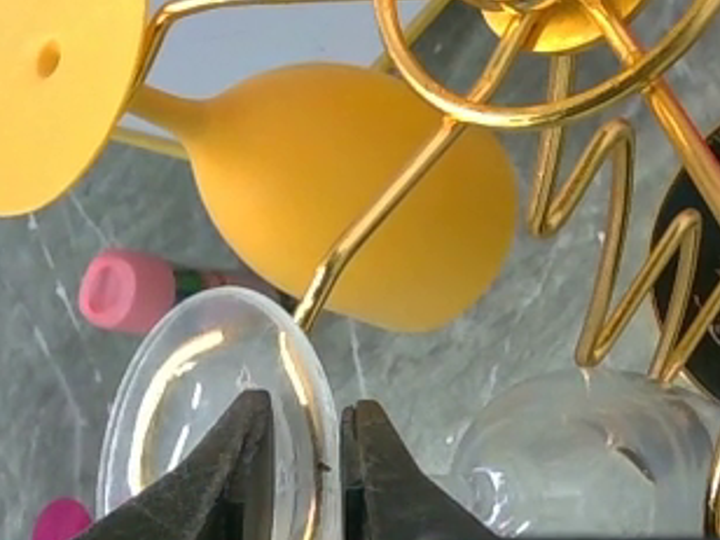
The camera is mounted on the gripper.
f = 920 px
Question: distance from camera to the spot at (592, 167)?
Answer: Approx. 8.2 inches

Question: As seen in the photo, which lies farther from the camera: the spot at (127, 347) or the spot at (421, 524)?
Answer: The spot at (127, 347)

Question: What's the depth to the spot at (183, 475)?
Answer: Approx. 4.2 inches

Question: Of the spot at (342, 94) and the spot at (218, 351), is the latter farther from the camera?
Answer: No

Question: For this image, determine the depth of the spot at (52, 78).
Answer: Approx. 8.0 inches

